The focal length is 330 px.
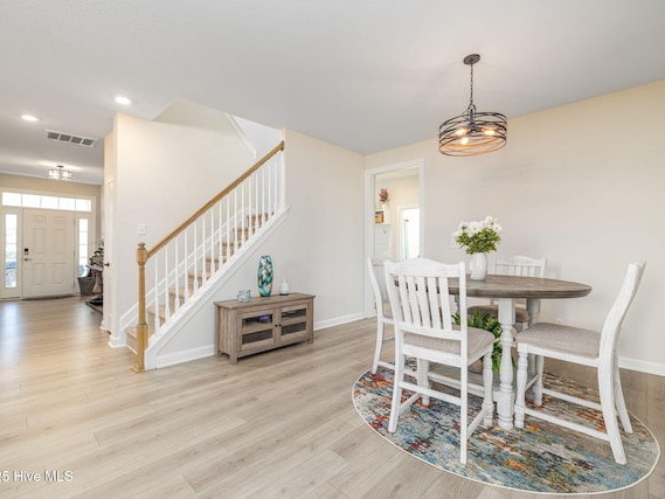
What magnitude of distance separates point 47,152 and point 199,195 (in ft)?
10.3

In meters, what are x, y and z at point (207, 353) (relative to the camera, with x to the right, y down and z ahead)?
(-1.26, 1.05, 3.33)

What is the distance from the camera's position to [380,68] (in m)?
2.65

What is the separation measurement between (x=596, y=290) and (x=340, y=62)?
124 inches

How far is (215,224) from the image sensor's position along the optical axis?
14.9 ft

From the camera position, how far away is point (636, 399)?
2.35m

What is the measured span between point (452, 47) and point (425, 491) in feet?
9.00

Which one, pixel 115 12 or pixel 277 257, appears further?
pixel 277 257

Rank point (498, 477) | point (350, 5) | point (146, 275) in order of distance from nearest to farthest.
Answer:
point (498, 477) < point (350, 5) < point (146, 275)

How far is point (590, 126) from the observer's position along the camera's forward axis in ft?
10.3

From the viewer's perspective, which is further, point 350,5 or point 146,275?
point 146,275

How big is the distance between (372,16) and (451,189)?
2.54 m

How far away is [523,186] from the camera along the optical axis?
3.55 meters

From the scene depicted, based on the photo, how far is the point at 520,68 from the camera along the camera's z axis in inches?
102

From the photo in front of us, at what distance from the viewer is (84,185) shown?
7804mm

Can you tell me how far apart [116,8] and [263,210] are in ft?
7.22

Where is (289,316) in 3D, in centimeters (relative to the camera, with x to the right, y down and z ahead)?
(-47, 73, 357)

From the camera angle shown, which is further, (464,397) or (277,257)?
(277,257)

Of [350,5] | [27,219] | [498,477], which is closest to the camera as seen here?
[498,477]

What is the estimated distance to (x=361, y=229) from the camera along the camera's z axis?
5053mm

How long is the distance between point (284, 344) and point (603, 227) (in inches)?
132

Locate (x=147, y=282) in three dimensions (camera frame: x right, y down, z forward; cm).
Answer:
(-217, 39, 388)

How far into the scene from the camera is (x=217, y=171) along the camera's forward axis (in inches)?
181
